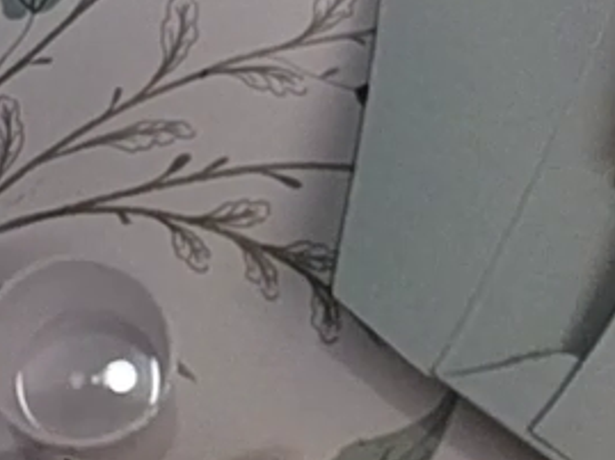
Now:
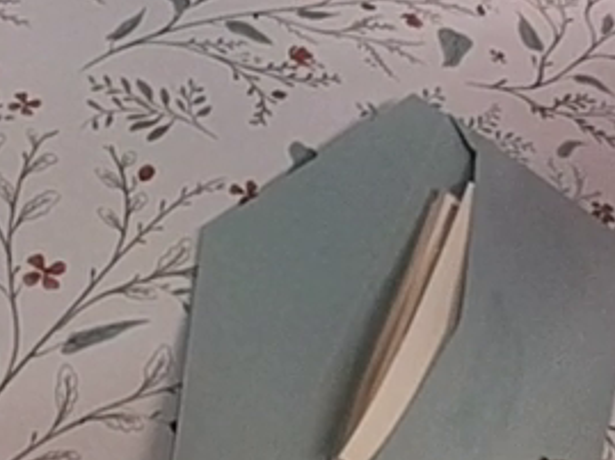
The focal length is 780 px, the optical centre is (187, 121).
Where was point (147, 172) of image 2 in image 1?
out of view
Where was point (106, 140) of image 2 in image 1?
out of view
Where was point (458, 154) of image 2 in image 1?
out of view
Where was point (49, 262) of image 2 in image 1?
out of view
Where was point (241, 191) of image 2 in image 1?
out of view
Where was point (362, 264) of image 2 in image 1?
out of view
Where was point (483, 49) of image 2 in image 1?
out of view
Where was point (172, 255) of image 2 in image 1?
out of view
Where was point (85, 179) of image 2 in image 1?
out of view
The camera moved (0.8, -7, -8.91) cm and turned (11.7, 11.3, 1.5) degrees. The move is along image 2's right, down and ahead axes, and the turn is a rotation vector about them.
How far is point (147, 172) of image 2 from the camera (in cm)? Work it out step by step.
Same point in image 1: out of view, so can't triangulate
Estimated depth ≈ 28.9 cm
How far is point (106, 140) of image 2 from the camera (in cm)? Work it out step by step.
Same point in image 1: out of view, so can't triangulate
Estimated depth ≈ 29.6 cm
